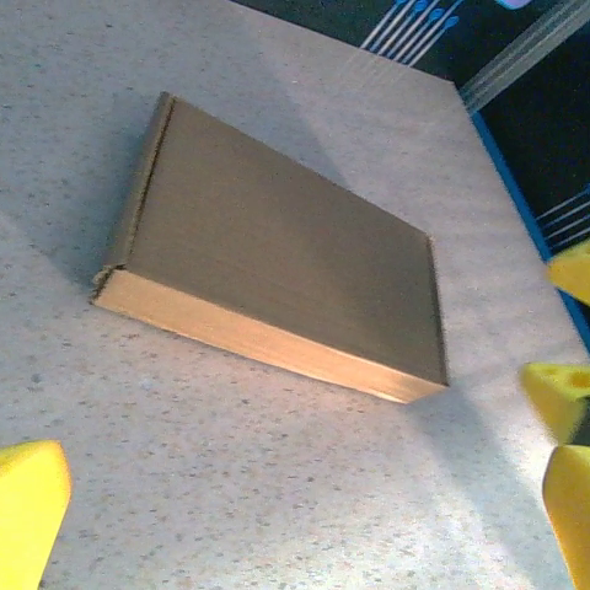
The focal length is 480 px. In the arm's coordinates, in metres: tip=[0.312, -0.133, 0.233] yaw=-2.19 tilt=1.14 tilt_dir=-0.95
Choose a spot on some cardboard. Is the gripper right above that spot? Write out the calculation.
Cardboard: pixel (241, 252)
Spot straight below the gripper: (63, 542)
Error right in the image ≈ 0.059 m
Error up in the image ≈ 0.179 m
Image right, in the arm's axes = (cos(yaw), sin(yaw)) = (cos(-2.19), sin(-2.19)) = (-0.580, -0.814)
Image up, in the arm's axes = (-sin(yaw), cos(yaw)) = (0.814, -0.580)
Move = error right × image right + error up × image up = 0.059 × (-0.580, -0.814) + 0.179 × (0.814, -0.580) = (0.111, -0.152) m
Goal = tip + move = (0.312, -0.133) + (0.111, -0.152) = (0.423, -0.285) m
Distance to move = √(0.111² + (-0.152)²) = 0.188 m
Lined up (within 0.02 m)? 0.188 ≥ 0.02, so no
